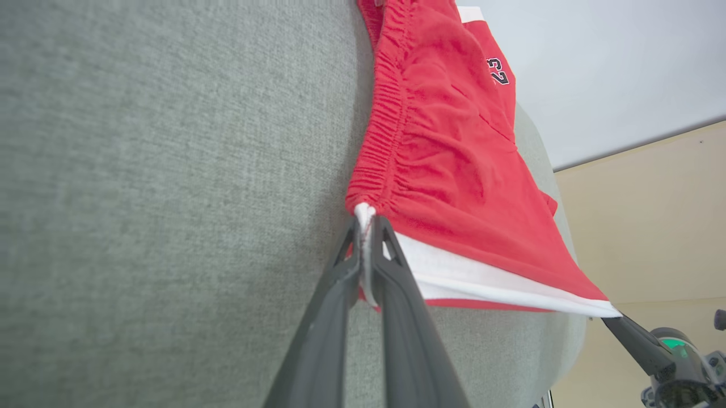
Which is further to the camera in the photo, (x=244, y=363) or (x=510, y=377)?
(x=510, y=377)

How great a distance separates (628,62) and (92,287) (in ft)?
3.281

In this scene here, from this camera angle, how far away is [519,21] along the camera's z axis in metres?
0.535

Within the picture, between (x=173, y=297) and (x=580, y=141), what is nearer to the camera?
(x=173, y=297)

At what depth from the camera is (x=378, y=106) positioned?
136mm

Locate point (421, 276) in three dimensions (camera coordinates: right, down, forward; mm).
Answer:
(28, 38, 130)

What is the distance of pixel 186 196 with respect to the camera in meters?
0.078

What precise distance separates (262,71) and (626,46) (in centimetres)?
86.8

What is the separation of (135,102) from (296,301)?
7.6 cm

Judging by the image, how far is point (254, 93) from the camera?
98mm

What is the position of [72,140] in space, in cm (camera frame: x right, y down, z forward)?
(-6.9, -1.3, 6.3)

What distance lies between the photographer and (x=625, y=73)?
0.689m

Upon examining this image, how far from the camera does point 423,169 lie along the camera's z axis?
0.474 ft

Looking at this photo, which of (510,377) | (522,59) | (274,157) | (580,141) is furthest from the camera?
(580,141)

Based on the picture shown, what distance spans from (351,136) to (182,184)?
73 mm

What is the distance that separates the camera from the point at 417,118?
14.6cm

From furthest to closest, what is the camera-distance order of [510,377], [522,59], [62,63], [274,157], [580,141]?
[580,141], [522,59], [510,377], [274,157], [62,63]

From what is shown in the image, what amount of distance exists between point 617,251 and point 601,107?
600mm

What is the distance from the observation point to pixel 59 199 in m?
0.060

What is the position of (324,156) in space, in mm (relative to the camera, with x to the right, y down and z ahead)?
(-15, -16, 114)

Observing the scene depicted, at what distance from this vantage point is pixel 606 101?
2.621 ft

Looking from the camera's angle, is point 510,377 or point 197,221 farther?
point 510,377
